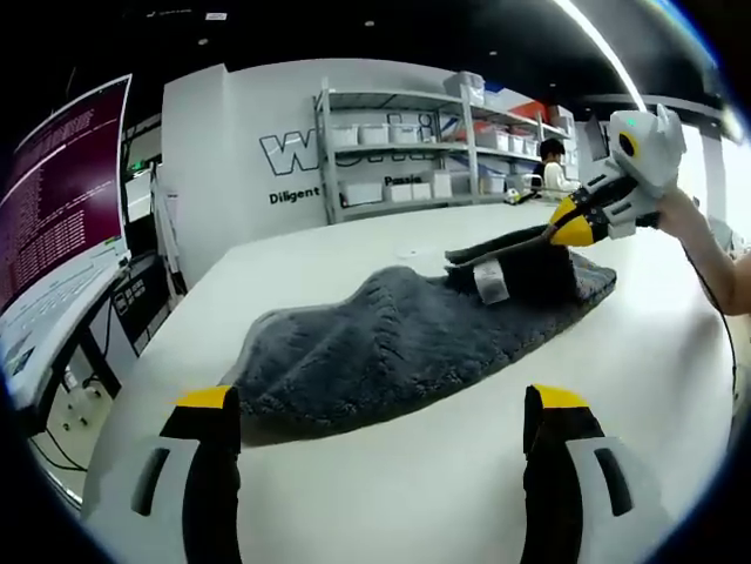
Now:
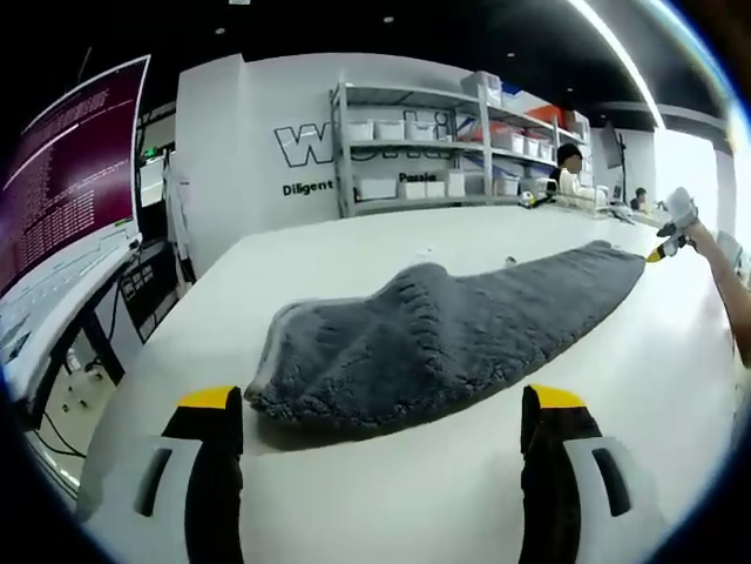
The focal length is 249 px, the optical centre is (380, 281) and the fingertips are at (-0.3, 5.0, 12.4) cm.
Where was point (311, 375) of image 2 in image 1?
[272, 376]
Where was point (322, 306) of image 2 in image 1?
[297, 313]
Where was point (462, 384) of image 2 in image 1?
[414, 385]
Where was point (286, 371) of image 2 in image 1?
[251, 373]
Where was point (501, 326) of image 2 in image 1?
[465, 326]
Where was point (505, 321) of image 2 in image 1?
[470, 321]
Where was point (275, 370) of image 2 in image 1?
[241, 372]
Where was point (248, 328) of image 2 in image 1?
[234, 336]
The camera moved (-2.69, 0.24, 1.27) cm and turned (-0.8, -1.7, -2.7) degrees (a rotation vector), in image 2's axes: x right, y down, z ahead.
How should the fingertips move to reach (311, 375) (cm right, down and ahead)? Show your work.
In image 1: (272, 376)
Lens distortion: too large to triangulate
Depth by eye ~ 14.9 cm
Right of the camera ~ -4.5 cm
Down from the camera ~ 6.1 cm
Offset = (right, down, depth) - fingertips = (-4.5, 6.1, 14.9) - (-0.3, 5.0, 12.4) = (-4.2, 1.1, 2.5) cm
If I closed now, would that point be between the fingertips? no
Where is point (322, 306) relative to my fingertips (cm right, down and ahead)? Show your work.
In image 1: (297, 313)
Lens distortion: too large to triangulate
Depth by eye ~ 26.9 cm
Right of the camera ~ -6.4 cm
Down from the camera ~ 2.8 cm
Offset = (right, down, depth) - fingertips = (-6.4, 2.8, 26.9) - (-0.3, 5.0, 12.4) = (-6.1, -2.2, 14.5) cm
If I closed now, would that point be between the fingertips? no
